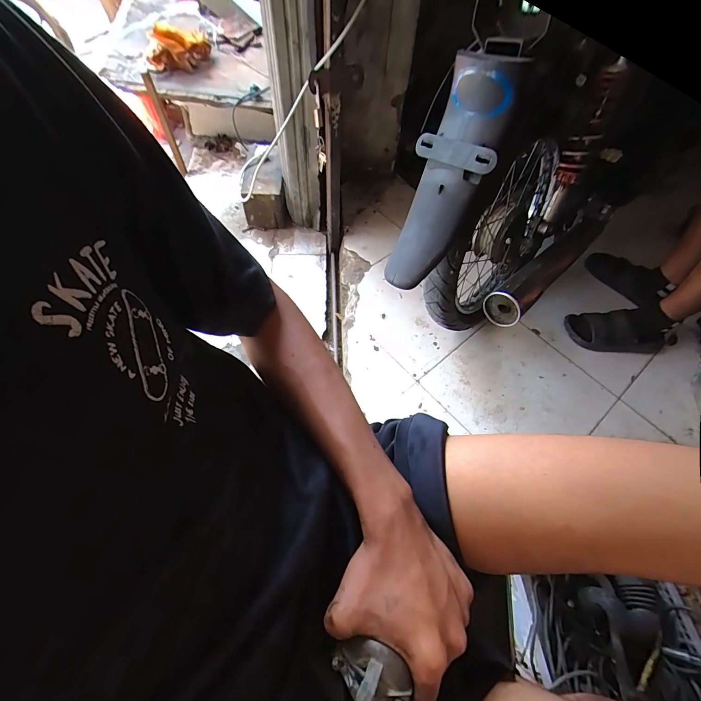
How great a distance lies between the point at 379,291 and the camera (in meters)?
1.090

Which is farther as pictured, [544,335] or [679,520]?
[544,335]

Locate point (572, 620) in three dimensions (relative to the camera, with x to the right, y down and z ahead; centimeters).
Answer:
(38.9, 47.3, 60.9)

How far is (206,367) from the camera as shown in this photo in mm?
325

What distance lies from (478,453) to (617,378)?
91.2 cm

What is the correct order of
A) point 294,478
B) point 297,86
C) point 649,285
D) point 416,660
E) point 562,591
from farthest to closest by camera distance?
point 649,285
point 297,86
point 562,591
point 294,478
point 416,660

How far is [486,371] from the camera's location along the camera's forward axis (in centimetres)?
97.1

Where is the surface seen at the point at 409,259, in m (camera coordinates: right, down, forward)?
(0.109, -0.165, 0.635)

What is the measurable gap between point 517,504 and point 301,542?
0.170m

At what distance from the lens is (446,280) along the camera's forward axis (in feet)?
2.466

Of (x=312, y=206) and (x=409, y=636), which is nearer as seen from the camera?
(x=409, y=636)

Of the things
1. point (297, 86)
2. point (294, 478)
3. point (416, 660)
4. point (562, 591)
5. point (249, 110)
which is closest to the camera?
point (416, 660)

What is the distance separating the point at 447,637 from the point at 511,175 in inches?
33.35

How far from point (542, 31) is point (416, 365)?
2.311 ft

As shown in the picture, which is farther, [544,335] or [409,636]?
[544,335]

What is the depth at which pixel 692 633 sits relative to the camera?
22.74 inches

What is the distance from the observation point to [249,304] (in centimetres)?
29.6

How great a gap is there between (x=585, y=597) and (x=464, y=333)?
64.0 centimetres

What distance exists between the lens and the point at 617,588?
2.016 ft

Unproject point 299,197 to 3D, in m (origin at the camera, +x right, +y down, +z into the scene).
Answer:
(-0.174, -0.519, 1.183)

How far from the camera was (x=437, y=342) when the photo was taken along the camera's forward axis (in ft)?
3.338

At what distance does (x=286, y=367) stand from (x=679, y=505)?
1.015 feet

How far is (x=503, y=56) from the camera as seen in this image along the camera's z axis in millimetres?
496
